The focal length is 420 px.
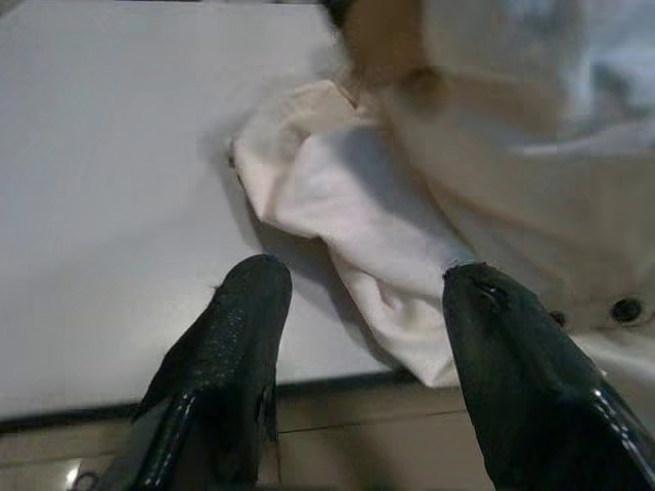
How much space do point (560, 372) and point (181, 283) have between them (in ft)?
0.702

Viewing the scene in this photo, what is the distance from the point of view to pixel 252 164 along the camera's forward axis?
11.32 inches

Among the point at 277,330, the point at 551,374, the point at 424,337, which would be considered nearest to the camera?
the point at 551,374

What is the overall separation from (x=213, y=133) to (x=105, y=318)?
19.2 centimetres

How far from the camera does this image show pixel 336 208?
0.231m

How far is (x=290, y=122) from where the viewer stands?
0.331m

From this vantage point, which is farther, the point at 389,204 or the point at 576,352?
the point at 389,204

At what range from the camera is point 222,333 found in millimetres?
66

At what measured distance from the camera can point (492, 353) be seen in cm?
7.3

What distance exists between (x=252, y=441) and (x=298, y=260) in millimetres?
185

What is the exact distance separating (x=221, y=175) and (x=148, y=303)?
4.74 inches

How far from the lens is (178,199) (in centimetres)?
29.1

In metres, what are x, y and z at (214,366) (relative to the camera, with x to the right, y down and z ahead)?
(-0.017, 0.018, 0.061)

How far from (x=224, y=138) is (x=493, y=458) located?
12.96 inches

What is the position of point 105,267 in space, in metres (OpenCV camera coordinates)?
(-0.132, 0.014, 0.243)

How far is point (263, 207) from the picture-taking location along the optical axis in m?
0.257

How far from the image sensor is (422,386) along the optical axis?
21.0 cm

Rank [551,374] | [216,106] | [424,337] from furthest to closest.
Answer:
[216,106], [424,337], [551,374]

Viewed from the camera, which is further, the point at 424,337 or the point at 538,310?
the point at 424,337

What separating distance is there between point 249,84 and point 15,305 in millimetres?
306

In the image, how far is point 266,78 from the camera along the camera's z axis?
45.3cm

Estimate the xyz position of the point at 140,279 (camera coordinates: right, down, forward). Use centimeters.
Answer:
(-10.9, 2.0, 23.9)
